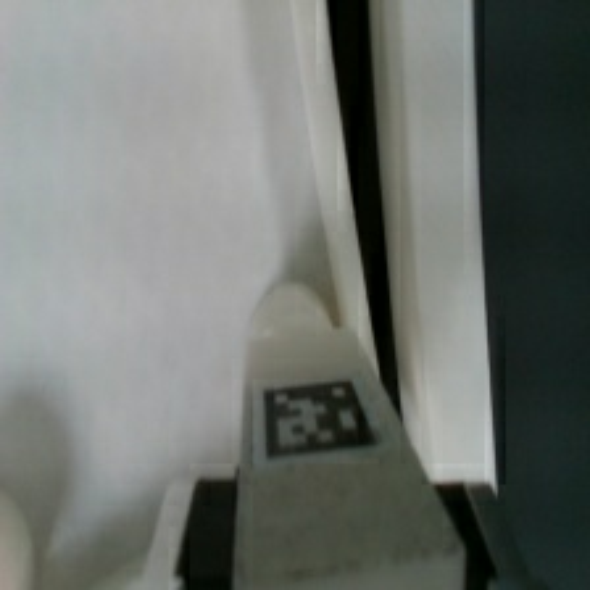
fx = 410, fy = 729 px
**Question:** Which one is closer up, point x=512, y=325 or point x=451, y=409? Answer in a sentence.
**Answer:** When point x=512, y=325 and point x=451, y=409 are compared by distance to the camera, the closer is point x=451, y=409.

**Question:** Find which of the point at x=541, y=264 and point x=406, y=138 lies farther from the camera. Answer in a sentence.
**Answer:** Of the point at x=541, y=264 and point x=406, y=138, the more distant from the viewpoint is the point at x=541, y=264.

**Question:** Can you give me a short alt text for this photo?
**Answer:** A gripper finger with a black-and-white square marker, next to a pale raised edge.

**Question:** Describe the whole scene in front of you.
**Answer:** A pale gripper part carrying a black-and-white square marker reaches up from the bottom of the view, over a smooth, pale surface. To its right are whitish raised edges with a narrow dark gap between them, and beyond those is a plain dark area. Another rounded pale shape shows at the lower left, and soft shadows fall on the pale surface.

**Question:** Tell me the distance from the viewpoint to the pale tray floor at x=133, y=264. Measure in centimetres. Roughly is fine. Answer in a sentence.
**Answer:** The pale tray floor at x=133, y=264 sits 14 centimeters from the camera.

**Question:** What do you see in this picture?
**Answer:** I see part of a gripper with a square coded marker on it, close to a pale surface bordered by whitish edges, with a dark area on the right.

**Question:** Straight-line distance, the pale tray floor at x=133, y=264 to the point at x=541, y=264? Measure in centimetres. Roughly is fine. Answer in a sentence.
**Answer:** A string stretched from the pale tray floor at x=133, y=264 to the point at x=541, y=264 would measure 15 centimeters.

